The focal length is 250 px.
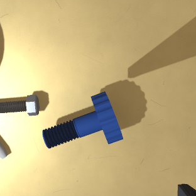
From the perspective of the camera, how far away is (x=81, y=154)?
275 mm

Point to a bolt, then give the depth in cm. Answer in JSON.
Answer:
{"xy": [87, 124], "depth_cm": 23.5}

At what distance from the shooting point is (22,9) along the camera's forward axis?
0.798 ft

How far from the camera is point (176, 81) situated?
268 millimetres

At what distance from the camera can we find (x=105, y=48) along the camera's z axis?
0.257 meters

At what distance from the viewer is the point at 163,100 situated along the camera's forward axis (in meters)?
0.271
